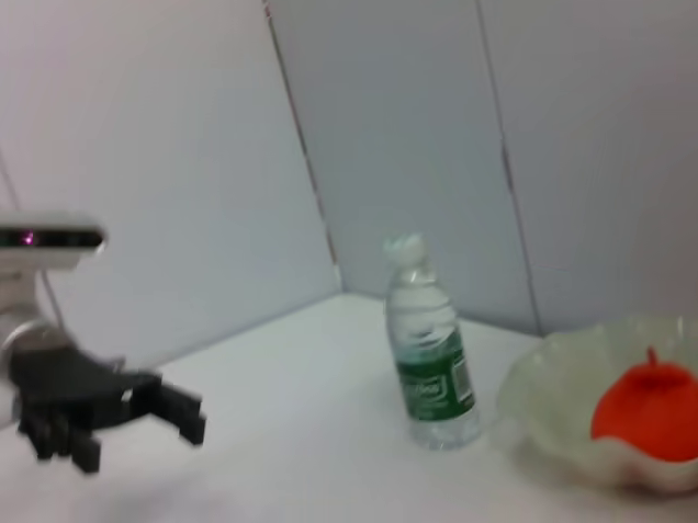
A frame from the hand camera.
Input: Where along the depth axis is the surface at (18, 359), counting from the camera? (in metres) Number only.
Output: 0.470
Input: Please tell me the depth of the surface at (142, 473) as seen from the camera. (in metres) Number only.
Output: 0.638
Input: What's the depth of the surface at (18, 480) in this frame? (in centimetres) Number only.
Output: 68.3
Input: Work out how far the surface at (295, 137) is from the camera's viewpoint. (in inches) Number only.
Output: 40.1
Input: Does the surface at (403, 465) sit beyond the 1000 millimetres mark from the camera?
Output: No.
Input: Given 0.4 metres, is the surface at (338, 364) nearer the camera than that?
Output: No.
